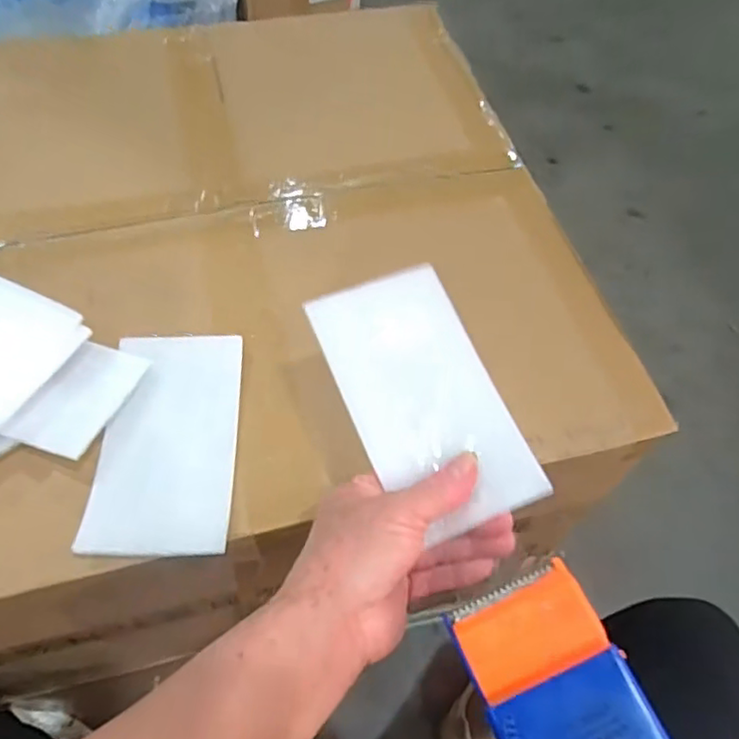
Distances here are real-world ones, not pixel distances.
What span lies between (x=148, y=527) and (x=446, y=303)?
0.206 m

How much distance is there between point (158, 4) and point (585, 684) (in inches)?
39.20

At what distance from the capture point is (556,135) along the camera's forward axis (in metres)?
1.652

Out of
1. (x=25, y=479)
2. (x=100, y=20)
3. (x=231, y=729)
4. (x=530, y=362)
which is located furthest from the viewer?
(x=100, y=20)

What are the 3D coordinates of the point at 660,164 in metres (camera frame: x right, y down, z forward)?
(0.682, -0.482, 1.478)

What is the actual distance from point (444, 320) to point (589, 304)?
158 mm

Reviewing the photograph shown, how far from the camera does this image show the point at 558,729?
9.57 inches

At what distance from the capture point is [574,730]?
0.242m

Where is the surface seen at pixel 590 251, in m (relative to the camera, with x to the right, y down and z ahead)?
(0.482, -0.259, 1.375)

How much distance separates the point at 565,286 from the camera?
46.6 centimetres

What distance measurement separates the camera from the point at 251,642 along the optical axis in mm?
253

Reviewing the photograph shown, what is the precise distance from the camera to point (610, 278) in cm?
135.1

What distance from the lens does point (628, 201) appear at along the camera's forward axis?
4.473 feet

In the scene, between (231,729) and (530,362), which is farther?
(530,362)

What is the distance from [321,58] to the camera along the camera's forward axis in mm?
627

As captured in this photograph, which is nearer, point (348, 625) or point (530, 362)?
point (348, 625)

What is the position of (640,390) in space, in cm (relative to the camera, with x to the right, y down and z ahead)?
(18.2, 1.4, 42.2)

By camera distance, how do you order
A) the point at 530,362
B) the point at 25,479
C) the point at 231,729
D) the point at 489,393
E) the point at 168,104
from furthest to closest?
the point at 168,104 > the point at 530,362 > the point at 25,479 > the point at 489,393 > the point at 231,729

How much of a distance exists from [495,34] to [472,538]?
185.0 centimetres

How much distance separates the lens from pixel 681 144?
4.806 ft

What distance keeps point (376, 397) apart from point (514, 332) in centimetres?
16.8

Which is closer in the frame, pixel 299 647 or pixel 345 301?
pixel 299 647

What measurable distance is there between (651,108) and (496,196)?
124.8 centimetres
